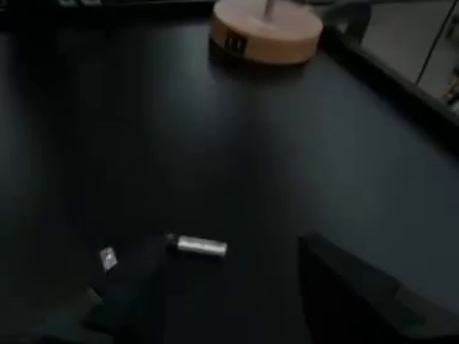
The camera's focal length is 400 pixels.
Is the silvery battery at (200, 247) still farther away than 33 centimetres along the line the tool tip is pointing? Nope.
Estimate how far the silvery battery at (200, 247) sits to the left or right of the gripper tips. In centimeters, please. Number only. Count right as positive. -0.3
